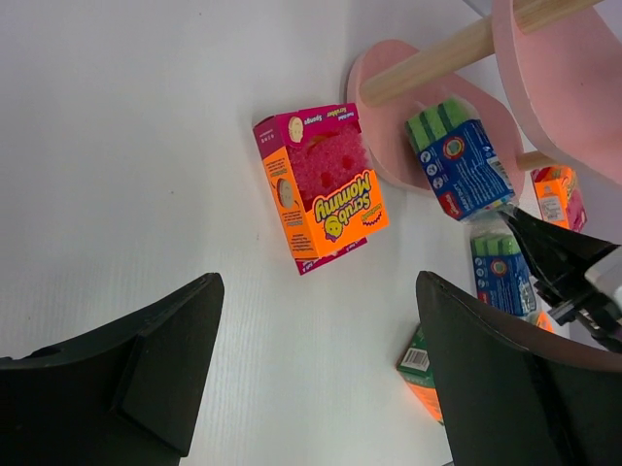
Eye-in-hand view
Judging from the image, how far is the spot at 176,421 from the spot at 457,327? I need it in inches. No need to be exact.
~3in

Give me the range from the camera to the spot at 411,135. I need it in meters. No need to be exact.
~0.43m

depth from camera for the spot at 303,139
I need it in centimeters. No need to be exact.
~34cm

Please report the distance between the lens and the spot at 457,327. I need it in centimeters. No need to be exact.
~10cm

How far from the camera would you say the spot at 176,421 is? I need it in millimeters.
~103mm

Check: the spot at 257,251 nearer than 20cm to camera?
no

